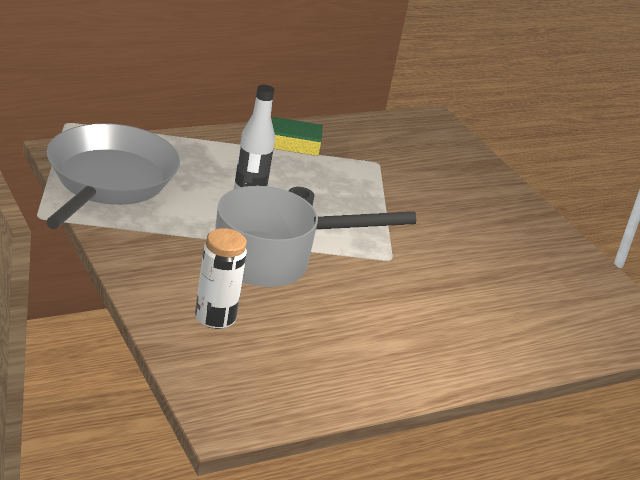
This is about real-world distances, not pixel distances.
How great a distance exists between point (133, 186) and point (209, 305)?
16.65 inches

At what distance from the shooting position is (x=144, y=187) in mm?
2211

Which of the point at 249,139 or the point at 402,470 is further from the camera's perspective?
the point at 402,470

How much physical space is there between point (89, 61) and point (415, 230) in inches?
31.26

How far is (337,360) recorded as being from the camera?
6.445ft

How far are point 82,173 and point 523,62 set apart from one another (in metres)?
2.681

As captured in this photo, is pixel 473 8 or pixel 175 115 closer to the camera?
pixel 175 115

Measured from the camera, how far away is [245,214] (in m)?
2.201

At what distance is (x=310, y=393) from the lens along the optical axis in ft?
6.190

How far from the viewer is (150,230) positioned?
218.2 centimetres

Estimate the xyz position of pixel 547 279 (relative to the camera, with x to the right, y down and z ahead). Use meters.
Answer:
(0.409, 0.071, 2.261)

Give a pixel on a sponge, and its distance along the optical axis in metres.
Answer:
(297, 136), 2.478 metres

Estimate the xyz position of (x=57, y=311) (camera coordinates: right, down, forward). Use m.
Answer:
(-0.612, 0.167, 2.936)

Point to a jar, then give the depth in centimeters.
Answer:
(220, 278), 192.2 centimeters

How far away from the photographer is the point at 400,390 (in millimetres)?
1928

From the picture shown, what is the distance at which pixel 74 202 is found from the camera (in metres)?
2.107

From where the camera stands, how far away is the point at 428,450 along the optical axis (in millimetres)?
2759

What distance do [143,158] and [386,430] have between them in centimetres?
79.4

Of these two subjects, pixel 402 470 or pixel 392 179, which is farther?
pixel 402 470
